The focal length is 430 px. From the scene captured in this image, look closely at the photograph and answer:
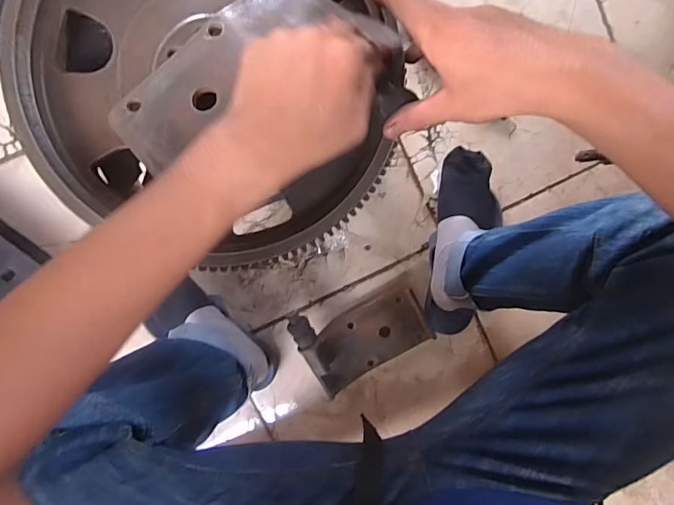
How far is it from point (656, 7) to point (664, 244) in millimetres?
652

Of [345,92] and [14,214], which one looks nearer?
[345,92]

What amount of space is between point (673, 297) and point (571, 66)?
0.186 m

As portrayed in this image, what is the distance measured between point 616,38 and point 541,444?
69.8cm

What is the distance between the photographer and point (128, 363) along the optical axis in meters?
0.437

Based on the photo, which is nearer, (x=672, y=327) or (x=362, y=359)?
(x=672, y=327)

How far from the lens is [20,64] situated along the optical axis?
1.125 feet

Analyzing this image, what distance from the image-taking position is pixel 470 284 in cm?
56.8

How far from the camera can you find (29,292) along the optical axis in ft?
0.714

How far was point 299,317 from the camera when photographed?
2.178ft

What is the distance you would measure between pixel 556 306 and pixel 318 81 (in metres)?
0.340

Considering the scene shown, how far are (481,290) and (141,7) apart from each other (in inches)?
18.60

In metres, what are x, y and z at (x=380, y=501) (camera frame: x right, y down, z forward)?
(0.042, 0.236, 0.408)

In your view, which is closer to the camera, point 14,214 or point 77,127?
point 77,127

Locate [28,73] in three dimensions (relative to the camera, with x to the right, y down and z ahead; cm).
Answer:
(-24.0, -14.0, 34.8)

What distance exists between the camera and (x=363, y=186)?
0.368 metres

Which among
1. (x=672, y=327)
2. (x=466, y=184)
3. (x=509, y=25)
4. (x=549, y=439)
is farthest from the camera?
(x=466, y=184)

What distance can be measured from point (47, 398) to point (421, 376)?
61.8cm

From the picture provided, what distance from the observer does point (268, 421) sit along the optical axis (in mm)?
712

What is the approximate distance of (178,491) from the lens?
0.305 metres

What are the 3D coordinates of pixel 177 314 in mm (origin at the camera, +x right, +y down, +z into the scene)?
(-239, 94, 661)

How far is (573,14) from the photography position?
71.1 centimetres

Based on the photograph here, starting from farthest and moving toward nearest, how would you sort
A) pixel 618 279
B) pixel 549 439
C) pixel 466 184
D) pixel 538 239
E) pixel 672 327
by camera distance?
pixel 466 184
pixel 538 239
pixel 549 439
pixel 618 279
pixel 672 327
